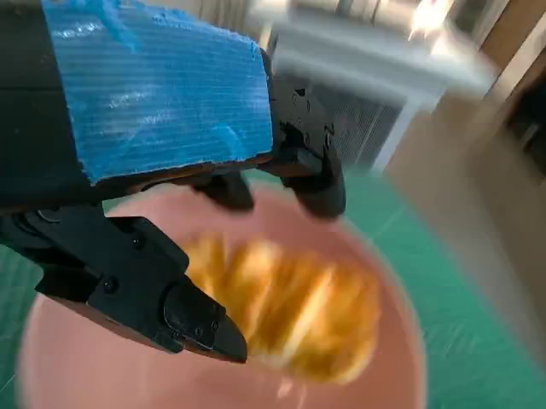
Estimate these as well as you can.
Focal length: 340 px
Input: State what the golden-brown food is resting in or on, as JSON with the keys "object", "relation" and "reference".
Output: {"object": "golden-brown bread", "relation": "in", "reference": "pink bowl"}
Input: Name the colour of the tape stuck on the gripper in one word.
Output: Blue
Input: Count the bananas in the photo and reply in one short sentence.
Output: There are no bananas in the photo.
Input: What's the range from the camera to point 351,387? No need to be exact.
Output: In this image, the depth of point 351,387 is roughly 8 in.
